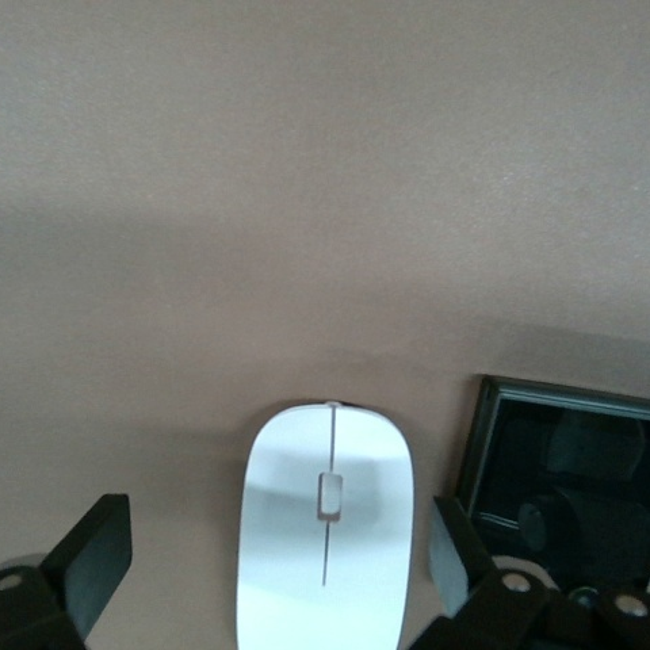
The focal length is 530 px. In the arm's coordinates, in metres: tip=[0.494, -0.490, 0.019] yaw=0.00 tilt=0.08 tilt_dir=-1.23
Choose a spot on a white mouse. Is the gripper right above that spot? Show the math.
White mouse: pixel (327, 542)
Where the gripper would land: (280, 522)
Gap right in the image: about 0.015 m
Gap up in the image: about -0.007 m
Image right, in the arm's axes = (cos(yaw), sin(yaw)) = (cos(0.00), sin(0.00)) = (1.000, 0.000)
Image up, in the arm's axes = (-sin(yaw), cos(yaw)) = (0.000, 1.000)
Move = gap right * image right + gap up * image up = 0.015 * (1.000, 0.000) + (-0.007) * (0.000, 1.000) = (0.015, -0.007) m
New position = tip + move = (0.494, -0.490) + (0.015, -0.007) = (0.509, -0.497) m
Length of the move = sqrt(0.015^2 + (-0.007)^2) = 0.017 m
Lined up (within 0.02 m)? 0.017 < 0.02, so yes
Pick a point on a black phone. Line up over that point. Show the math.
Black phone: pixel (580, 477)
Where the gripper would land: (280, 522)
Gap right in the image: about 0.101 m
Gap up in the image: about 0.009 m
Image right, in the arm's axes = (cos(yaw), sin(yaw)) = (cos(0.00), sin(0.00)) = (1.000, 0.000)
Image up, in the arm's axes = (-sin(yaw), cos(yaw)) = (0.000, 1.000)
Move = gap right * image right + gap up * image up = 0.101 * (1.000, 0.000) + 0.009 * (0.000, 1.000) = (0.101, 0.009) m
New position = tip + move = (0.494, -0.490) + (0.101, 0.009) = (0.595, -0.481) m
Length of the move = sqrt(0.101^2 + 0.009^2) = 0.101 m
Already lined up (within 0.02 m)? 0.101 >= 0.02, so no
